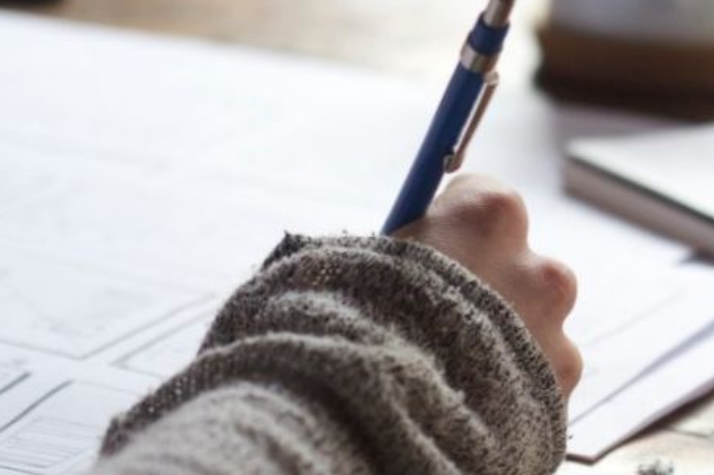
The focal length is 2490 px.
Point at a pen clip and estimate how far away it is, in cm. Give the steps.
Location: (473, 122)
Edge pixels: (449, 171), (495, 70)
Size in pixels = √((495 - 449)² + (171 - 70)²) = 111 px
Physical size ≈ 3.0 cm
Distance = focal length × physical size / size in pixels = 2490 × 3.0 / 111 = 67.3 cm
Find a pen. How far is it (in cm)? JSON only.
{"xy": [455, 112], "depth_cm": 67.5}
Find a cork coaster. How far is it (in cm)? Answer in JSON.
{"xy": [659, 67], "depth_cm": 100.0}
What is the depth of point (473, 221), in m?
0.684
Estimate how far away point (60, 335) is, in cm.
74.9
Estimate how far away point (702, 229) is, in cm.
82.6
